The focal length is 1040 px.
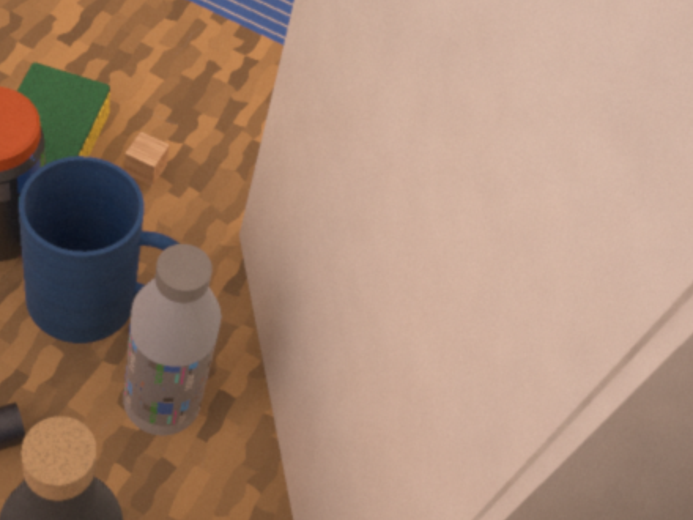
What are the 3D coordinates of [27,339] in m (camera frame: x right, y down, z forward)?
(-0.216, 0.054, 0.691)

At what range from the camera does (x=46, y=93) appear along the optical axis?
2.520 feet

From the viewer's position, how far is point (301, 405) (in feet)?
2.06

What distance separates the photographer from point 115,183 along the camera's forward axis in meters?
0.66

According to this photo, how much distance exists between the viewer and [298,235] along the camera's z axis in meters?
0.61

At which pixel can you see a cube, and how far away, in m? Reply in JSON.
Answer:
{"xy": [147, 158], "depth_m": 0.767}

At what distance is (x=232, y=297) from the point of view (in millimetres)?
746

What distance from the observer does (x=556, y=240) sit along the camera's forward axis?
1.047 feet

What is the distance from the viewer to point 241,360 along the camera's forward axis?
2.360 feet

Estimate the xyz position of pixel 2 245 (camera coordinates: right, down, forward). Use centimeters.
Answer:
(-23.6, -1.0, 69.7)

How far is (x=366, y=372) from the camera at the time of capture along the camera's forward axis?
0.50 meters
